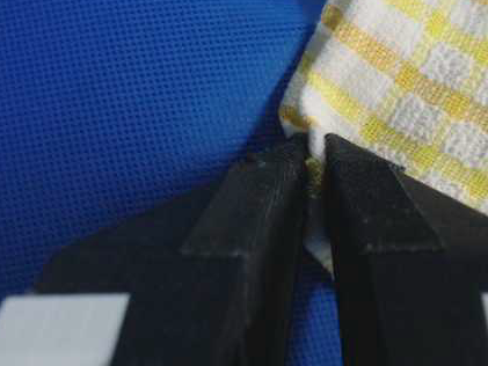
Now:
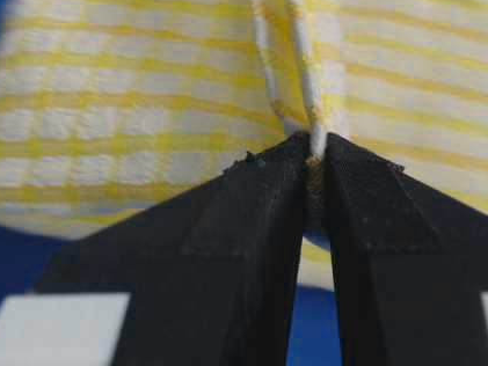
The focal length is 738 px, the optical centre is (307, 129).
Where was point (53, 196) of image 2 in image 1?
out of view
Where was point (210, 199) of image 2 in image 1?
on the gripper
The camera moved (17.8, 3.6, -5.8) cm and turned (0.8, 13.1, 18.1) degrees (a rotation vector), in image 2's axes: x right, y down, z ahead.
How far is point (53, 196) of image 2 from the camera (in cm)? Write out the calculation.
Same point in image 1: out of view, so can't triangulate
Estimated depth ≈ 21.5 cm
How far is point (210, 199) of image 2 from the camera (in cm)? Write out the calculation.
Same point in image 1: it moves with the camera, so can't triangulate
Estimated depth ≈ 10.2 cm
